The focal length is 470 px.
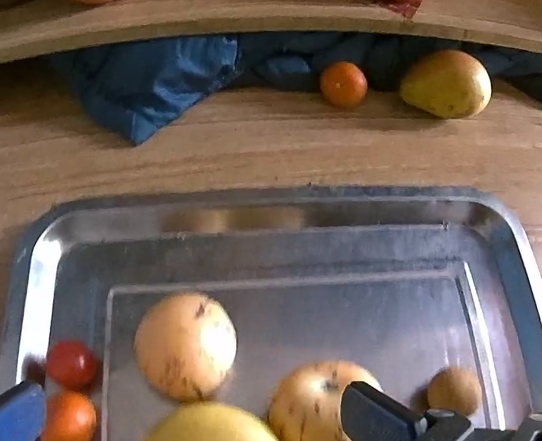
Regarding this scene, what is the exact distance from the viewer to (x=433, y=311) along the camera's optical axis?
249mm

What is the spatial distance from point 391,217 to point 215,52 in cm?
15.6

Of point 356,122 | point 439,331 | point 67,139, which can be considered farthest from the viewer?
point 356,122

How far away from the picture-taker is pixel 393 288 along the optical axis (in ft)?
0.836

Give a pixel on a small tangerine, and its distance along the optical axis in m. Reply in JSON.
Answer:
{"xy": [342, 84], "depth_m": 0.316}

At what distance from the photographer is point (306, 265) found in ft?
0.844

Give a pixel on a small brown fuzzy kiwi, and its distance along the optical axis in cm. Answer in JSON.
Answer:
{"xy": [454, 390], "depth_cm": 20.3}

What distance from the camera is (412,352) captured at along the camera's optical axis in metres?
0.235

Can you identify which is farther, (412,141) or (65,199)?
(412,141)

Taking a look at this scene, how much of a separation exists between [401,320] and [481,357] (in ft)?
0.177

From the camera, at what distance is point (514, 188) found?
0.309 metres

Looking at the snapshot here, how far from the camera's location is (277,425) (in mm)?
175

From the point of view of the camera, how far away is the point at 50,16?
0.911 feet

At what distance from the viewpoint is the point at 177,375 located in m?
0.187

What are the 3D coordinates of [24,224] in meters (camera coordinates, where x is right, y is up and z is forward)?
(-0.153, 0.000, 0.259)

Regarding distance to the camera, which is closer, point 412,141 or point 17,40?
point 17,40

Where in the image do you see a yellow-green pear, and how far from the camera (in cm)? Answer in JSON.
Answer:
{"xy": [447, 82], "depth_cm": 30.5}

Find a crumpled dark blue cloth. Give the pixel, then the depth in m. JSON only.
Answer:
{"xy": [164, 82], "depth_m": 0.294}

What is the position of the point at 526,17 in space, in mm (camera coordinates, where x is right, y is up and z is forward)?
(227, 178, 330)

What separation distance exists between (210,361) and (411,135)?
223mm

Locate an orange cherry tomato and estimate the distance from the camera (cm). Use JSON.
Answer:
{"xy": [68, 421], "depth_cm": 17.6}

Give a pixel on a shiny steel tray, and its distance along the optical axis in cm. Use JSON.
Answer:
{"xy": [502, 239], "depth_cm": 27.2}

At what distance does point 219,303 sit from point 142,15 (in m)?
0.194
